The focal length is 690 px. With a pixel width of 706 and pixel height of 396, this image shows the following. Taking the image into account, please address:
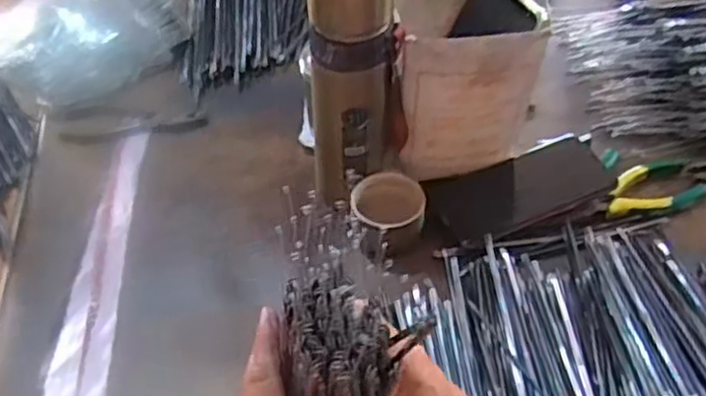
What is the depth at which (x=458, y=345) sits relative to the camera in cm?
53.8

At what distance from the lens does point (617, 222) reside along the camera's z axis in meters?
0.647

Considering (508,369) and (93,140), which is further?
(93,140)

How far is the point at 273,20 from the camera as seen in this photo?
84.2 cm

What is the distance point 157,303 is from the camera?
0.581 m

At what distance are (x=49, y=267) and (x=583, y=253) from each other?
0.476 metres

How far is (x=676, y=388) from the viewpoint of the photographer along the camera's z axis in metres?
0.497

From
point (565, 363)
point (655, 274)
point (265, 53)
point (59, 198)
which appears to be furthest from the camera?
point (265, 53)

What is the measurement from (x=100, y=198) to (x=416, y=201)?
310 mm

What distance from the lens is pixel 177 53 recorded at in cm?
81.1

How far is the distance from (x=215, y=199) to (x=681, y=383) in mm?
439

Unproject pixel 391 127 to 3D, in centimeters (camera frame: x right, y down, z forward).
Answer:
(3.1, -5.7, 61.3)

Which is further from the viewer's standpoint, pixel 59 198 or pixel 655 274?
pixel 59 198

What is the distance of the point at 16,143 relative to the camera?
2.435ft

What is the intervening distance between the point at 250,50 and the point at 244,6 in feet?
0.231

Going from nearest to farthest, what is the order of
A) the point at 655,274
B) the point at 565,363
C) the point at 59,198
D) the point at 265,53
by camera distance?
the point at 565,363, the point at 655,274, the point at 59,198, the point at 265,53

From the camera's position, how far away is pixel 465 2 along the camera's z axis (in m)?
0.638

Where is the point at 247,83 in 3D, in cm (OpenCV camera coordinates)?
(-12.0, -12.5, 79.1)

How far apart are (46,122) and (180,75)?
0.156 meters

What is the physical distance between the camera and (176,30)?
0.814 metres

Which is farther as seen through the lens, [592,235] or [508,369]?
[592,235]

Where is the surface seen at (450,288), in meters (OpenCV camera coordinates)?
(0.077, 0.076, 0.572)

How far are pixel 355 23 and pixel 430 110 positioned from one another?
0.119 m
